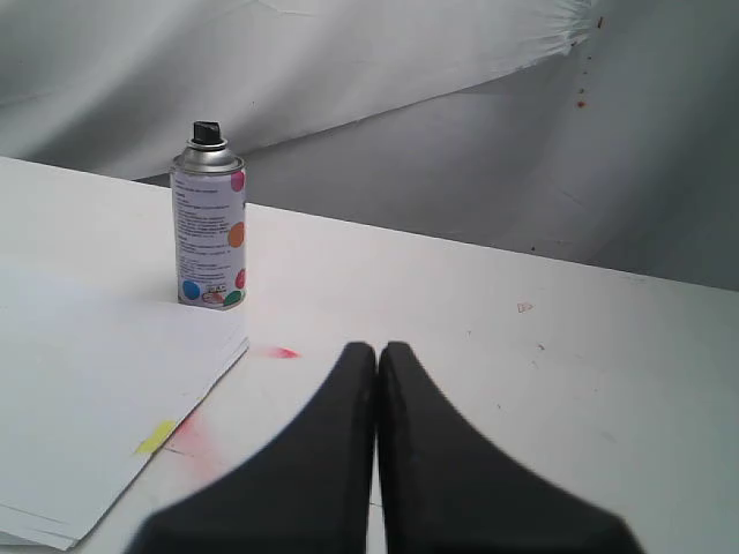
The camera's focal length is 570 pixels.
Which one is more in the foreground, pixel x=353, y=254 or the paper at x=94, y=394? The paper at x=94, y=394
